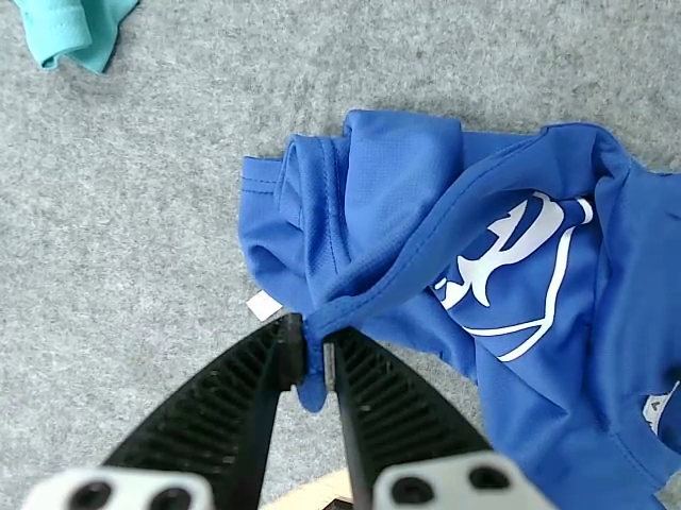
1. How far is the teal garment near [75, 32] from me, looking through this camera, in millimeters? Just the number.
216
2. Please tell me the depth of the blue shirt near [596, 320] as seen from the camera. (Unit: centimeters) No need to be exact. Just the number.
22
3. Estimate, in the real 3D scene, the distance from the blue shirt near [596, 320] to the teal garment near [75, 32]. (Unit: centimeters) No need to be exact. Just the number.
27
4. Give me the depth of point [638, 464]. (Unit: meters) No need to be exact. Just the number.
0.22
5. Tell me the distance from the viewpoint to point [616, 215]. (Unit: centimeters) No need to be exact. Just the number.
21
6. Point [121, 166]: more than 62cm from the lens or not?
no
